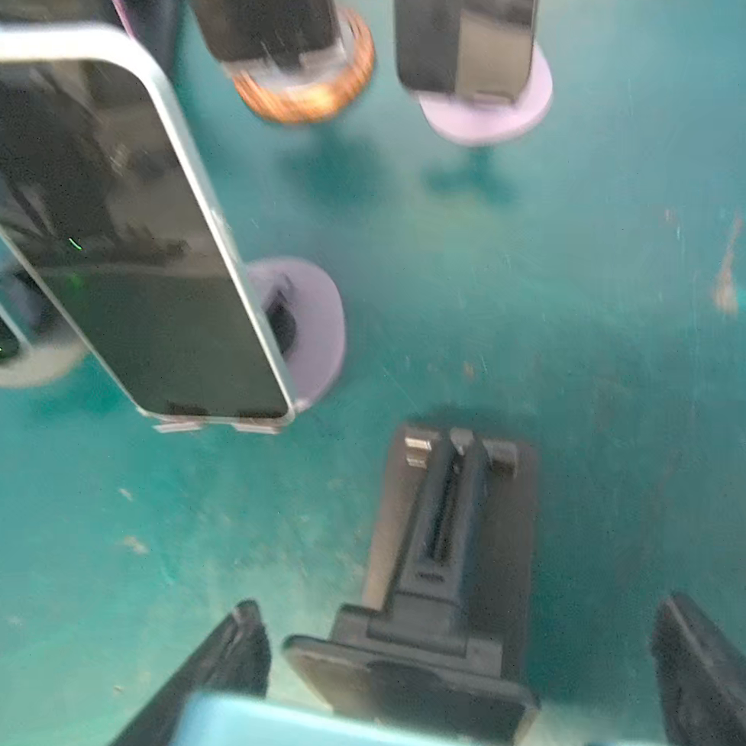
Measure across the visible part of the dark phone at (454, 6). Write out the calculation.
Actual size ≈ 6.9 cm
Opposite edges: (395, 6), (536, 6)
Size in the image = 536 - 395 = 141 px
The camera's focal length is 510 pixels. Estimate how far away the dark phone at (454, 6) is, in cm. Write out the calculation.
Distance from the camera = focal length * actual size / size in the image = 510 * 6.9 / 141 = 25.0 cm
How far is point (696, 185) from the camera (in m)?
0.282
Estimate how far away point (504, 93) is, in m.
0.266
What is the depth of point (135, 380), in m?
0.211
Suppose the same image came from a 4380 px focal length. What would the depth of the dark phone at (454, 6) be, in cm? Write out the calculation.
Distance from the camera = focal length * actual size / size in the image = 4380 * 6.9 / 141 = 214.3 cm
